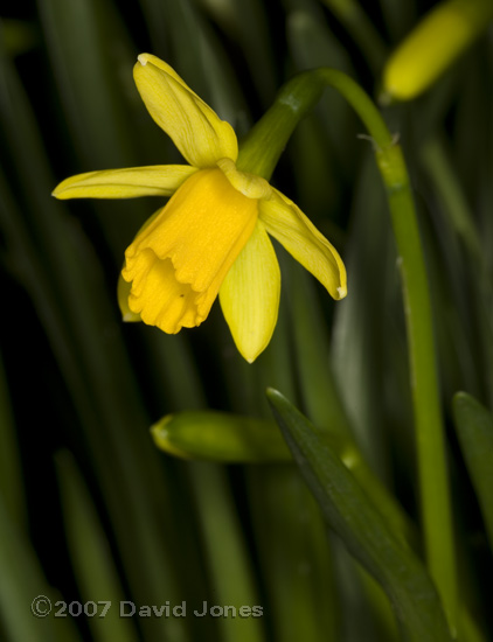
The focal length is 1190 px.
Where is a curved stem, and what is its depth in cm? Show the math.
Location: (411, 283)
Opposite edges: (313, 72), (453, 628)
Apparent size = √((453 − 313)² + (628 − 72)²) = 573 px
True size ≈ 8.8 cm
Distance = focal length × true size ÷ apparent size = 1190 × 8.8 ÷ 573 = 18.3 cm
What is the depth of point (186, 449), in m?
0.198
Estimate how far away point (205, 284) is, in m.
0.178
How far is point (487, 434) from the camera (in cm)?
18.1
